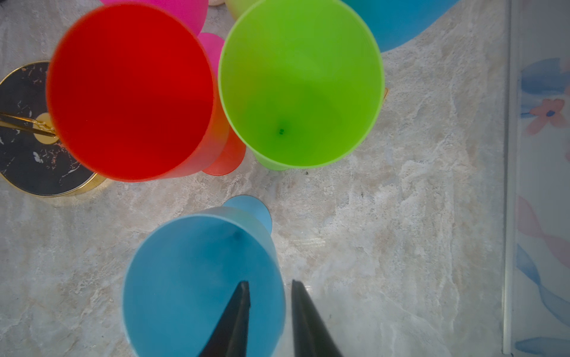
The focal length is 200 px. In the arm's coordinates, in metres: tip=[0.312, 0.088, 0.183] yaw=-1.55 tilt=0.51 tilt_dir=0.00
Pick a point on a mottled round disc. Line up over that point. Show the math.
Mottled round disc: pixel (38, 166)
Where the gripper would land: (266, 226)
Offset right in the image ≈ -0.276 m
Offset up in the image ≈ 0.070 m
Image right, in the arm's axes = (cos(yaw), sin(yaw)) = (cos(-1.55), sin(-1.55)) = (0.021, -1.000)
Image up, in the arm's axes = (-sin(yaw), cos(yaw)) = (1.000, 0.021)
Move = offset right × image right + offset up × image up = -0.276 × (0.021, -1.000) + 0.070 × (1.000, 0.021) = (0.064, 0.277) m
Goal = tip + move = (0.312, 0.088) + (0.064, 0.277) = (0.376, 0.365) m
Distance to move = √(0.064² + 0.277²) = 0.284 m
Lined up to begin with (within 0.02 m)? 0.284 ≥ 0.02, so no
